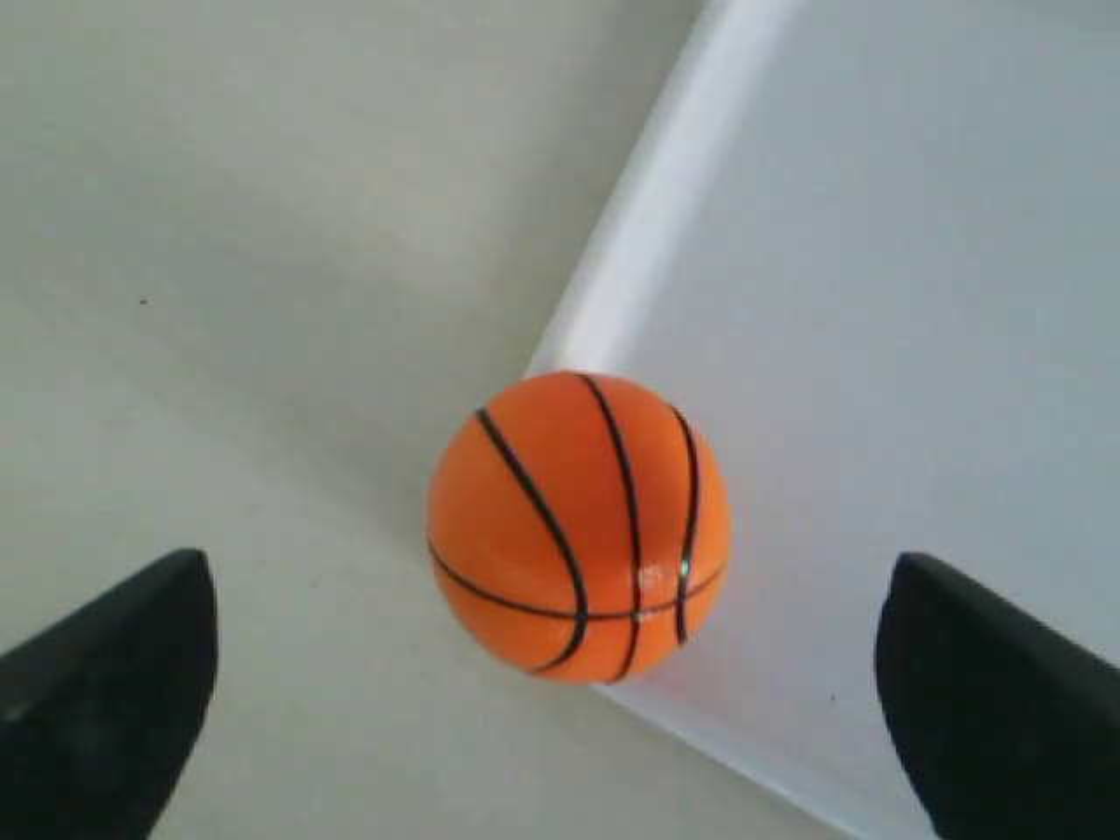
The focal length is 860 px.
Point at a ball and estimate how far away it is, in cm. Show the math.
Location: (578, 527)
Edges: (573, 683), (585, 373)
Apparent span = sqrt((585 - 573)^2 + (683 - 373)^2) = 310 px
Physical span ≈ 5.5 cm
Distance from the camera = focal length * physical span / apparent span = 860 * 5.5 / 310 = 15.3 cm
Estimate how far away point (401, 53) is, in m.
0.24
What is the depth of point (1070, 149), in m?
0.20
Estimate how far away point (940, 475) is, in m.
0.19
